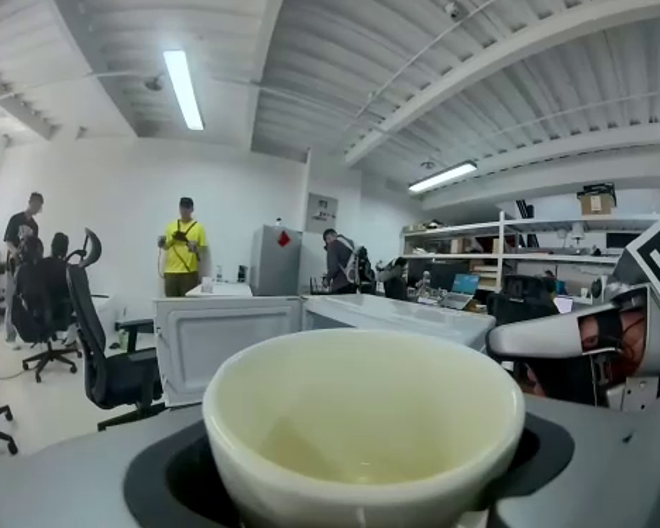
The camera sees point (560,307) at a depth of 1.3 m.
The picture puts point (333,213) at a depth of 3.3 m.
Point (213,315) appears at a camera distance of 0.5 m.
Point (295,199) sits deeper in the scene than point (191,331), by 2.8 m.
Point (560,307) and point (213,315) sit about 2.5 m from each other.
